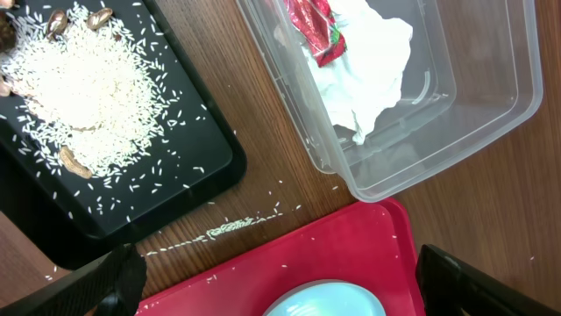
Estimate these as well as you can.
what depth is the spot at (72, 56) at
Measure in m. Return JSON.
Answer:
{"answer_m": 0.242}
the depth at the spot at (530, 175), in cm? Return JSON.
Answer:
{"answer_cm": 39.9}
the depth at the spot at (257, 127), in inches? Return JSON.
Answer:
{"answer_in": 11.6}
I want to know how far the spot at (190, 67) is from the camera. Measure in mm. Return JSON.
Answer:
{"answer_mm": 266}
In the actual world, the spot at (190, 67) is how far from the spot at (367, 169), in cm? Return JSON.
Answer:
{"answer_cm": 19.6}
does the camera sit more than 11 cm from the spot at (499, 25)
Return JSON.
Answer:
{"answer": true}
